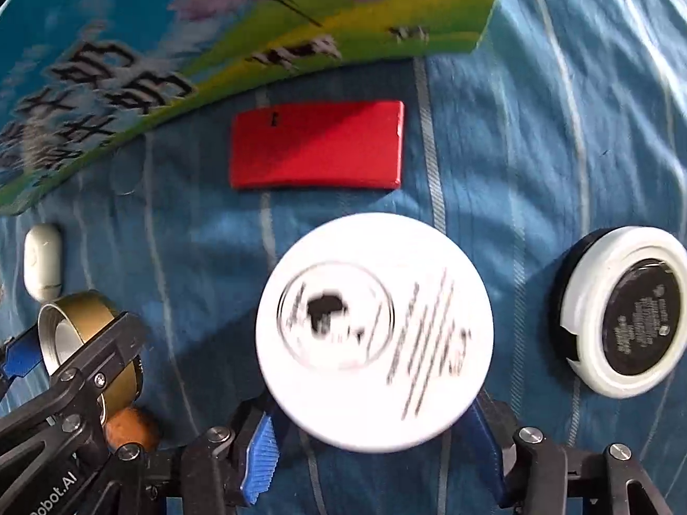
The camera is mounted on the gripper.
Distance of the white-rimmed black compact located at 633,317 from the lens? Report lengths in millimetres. 105 millimetres.
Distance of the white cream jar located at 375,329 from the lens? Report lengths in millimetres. 78 millimetres.
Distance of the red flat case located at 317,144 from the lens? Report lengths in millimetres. 123 millimetres.
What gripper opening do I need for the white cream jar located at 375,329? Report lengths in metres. 0.061 metres.
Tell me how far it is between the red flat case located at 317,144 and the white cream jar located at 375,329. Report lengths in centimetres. 8.6 centimetres.
